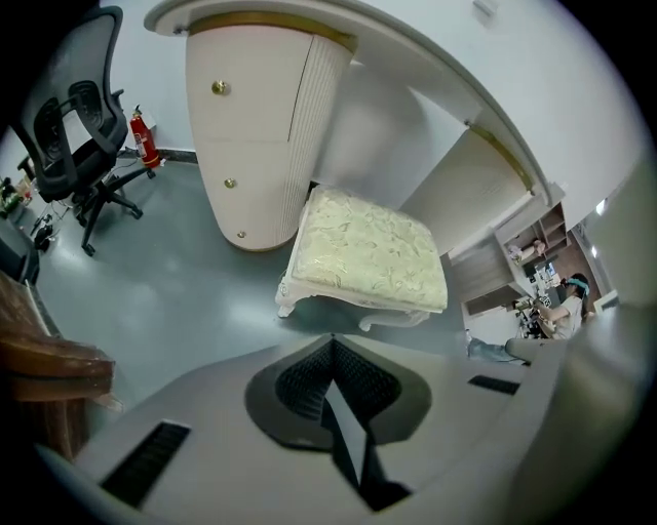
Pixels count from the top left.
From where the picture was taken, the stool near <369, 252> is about 25.4cm away.
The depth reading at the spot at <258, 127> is 21.9cm.
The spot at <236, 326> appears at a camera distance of 46.2cm.
